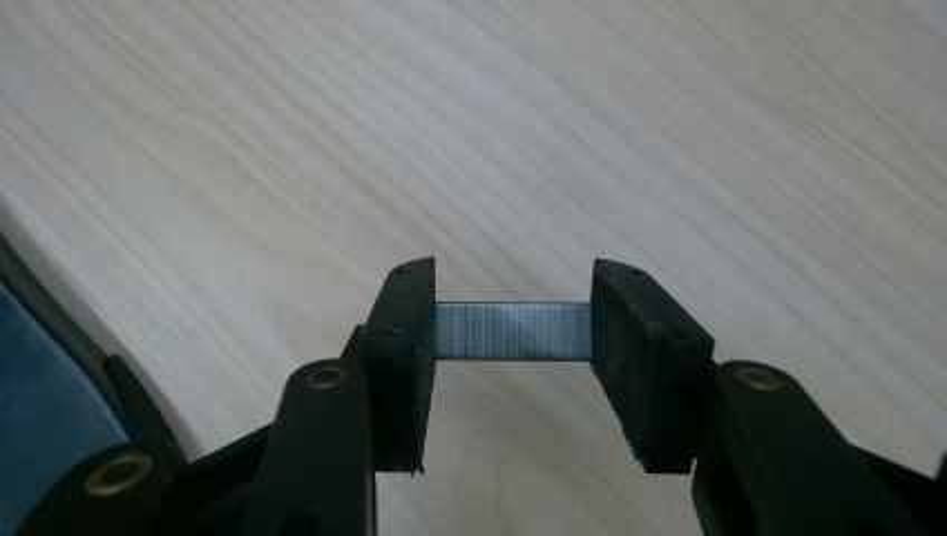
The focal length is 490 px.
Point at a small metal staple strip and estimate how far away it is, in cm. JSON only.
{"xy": [485, 331], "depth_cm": 9.3}
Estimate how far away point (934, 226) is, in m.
0.16
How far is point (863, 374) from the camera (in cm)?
15.4
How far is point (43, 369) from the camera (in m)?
0.14
